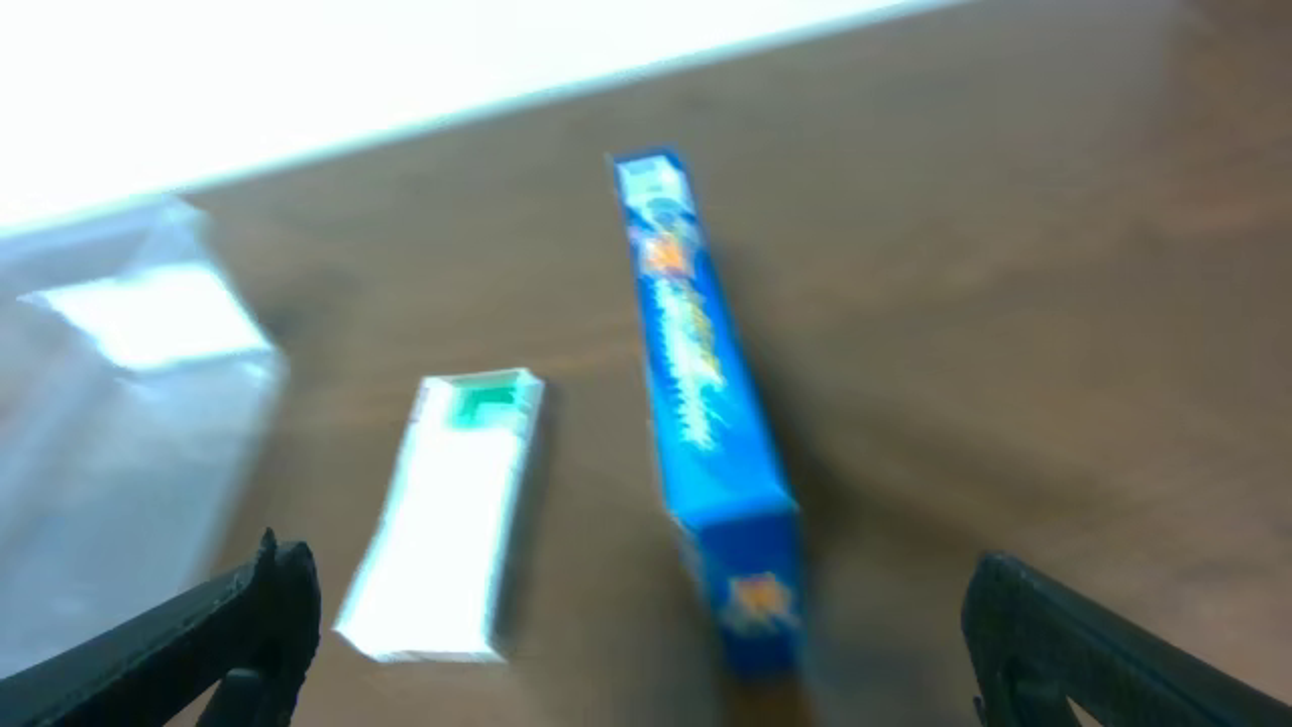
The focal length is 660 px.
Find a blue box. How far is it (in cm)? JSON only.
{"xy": [729, 501], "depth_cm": 14.7}
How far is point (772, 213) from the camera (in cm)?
38.5
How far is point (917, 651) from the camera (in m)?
0.21
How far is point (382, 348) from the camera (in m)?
0.37
